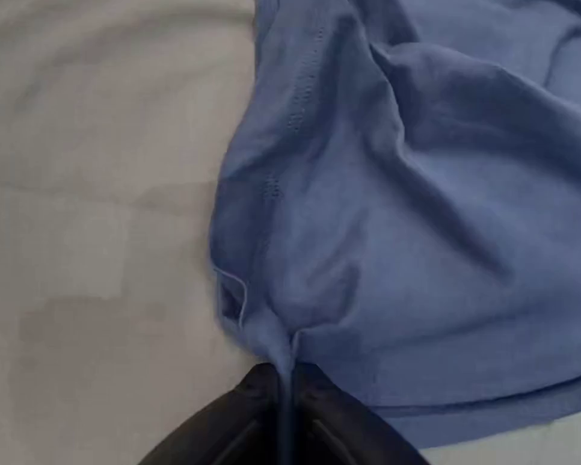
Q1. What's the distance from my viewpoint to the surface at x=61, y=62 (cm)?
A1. Roughly 10.6 cm.

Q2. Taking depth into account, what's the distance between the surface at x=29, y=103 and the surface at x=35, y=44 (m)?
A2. I get 0.031 m.

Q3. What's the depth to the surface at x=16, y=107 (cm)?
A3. About 9.9 cm.

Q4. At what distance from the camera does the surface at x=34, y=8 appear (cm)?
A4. It's 10.8 cm away.

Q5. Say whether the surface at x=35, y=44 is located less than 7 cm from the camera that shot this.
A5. nope

